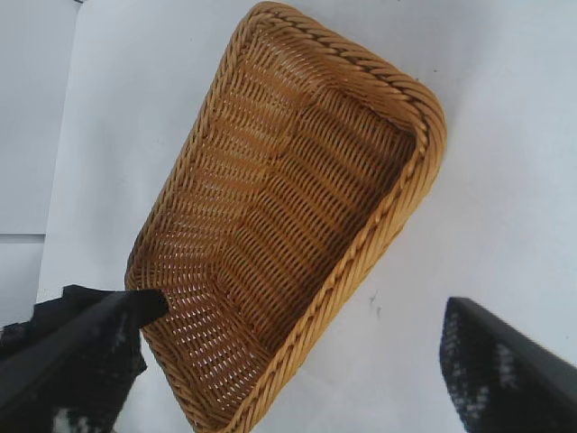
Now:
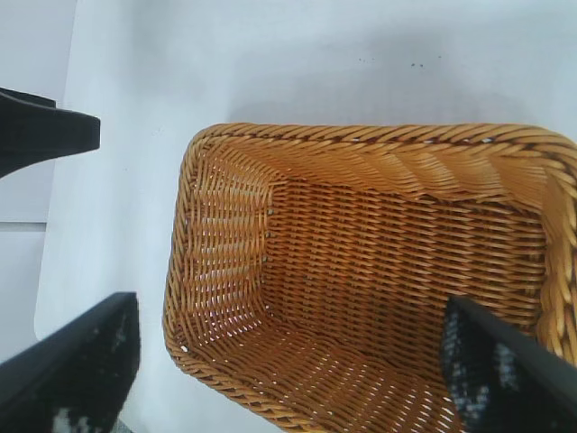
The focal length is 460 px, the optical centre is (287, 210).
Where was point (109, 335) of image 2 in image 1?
on the gripper
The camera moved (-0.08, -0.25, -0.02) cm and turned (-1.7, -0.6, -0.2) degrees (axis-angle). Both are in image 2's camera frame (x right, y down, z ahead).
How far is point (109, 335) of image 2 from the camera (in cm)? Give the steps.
In image 1: it moves with the camera, so can't triangulate
Depth ≈ 10.2 cm
